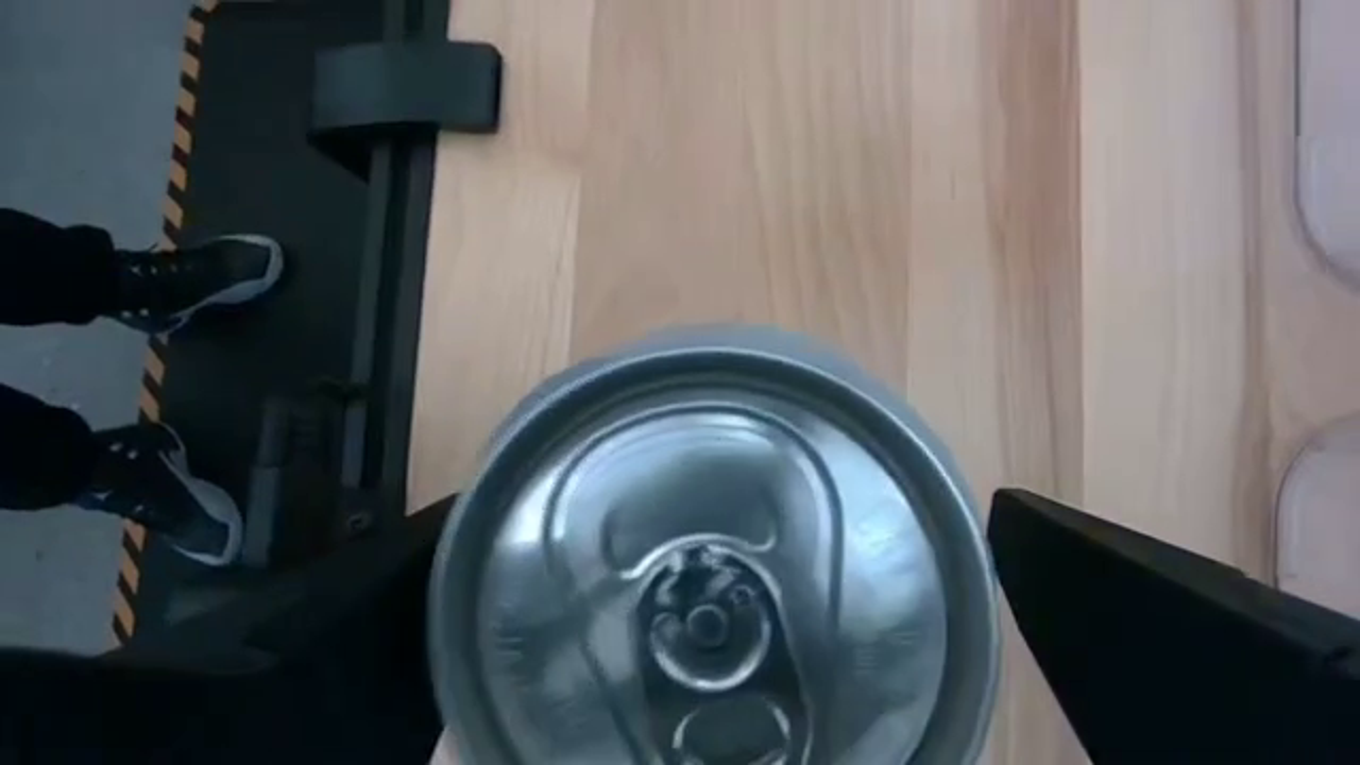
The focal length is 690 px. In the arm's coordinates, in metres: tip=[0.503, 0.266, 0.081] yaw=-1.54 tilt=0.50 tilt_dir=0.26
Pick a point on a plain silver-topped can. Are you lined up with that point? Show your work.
Plain silver-topped can: at (715, 583)
Going straight down, the gripper lands at: (750, 504)
Gap right in the image ≈ -0.003 m
Gap up in the image ≈ -0.008 m
Image right, in the arm's axes = (cos(yaw), sin(yaw)) = (cos(-1.54), sin(-1.54)) = (0.031, -1.000)
Image up, in the arm's axes = (-sin(yaw), cos(yaw)) = (1.000, 0.031)
Move = gap right × image right + gap up × image up = -0.003 × (0.031, -1.000) + (-0.008) × (1.000, 0.031) = (-0.008, 0.003) m
Goal = tip + move = (0.503, 0.266) + (-0.008, 0.003) = (0.495, 0.269) m
Distance to move = √((-0.008)² + 0.003²) = 0.009 m
Lined up (within 0.02 m)? 0.009 < 0.02, so yes
